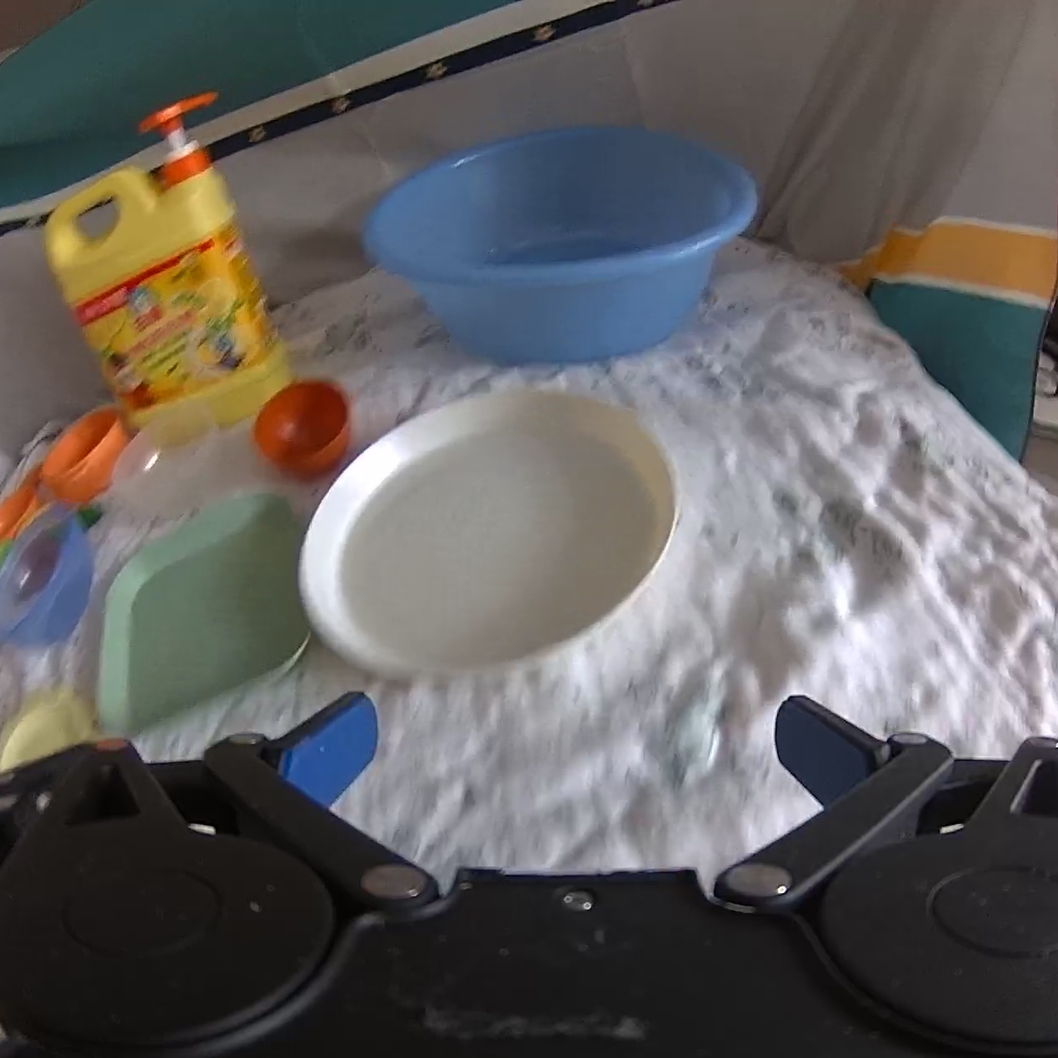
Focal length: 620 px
The white plate at (501, 521) measures 7.5 inches across.
From where the picture was taken, the white plate at (501, 521) is about 12.4 inches away.
Going straight from the white plate at (501, 521) to the square green tray-like plate at (206, 615) covers 6.9 inches.
The square green tray-like plate at (206, 615) sits 11.7 inches from the camera.
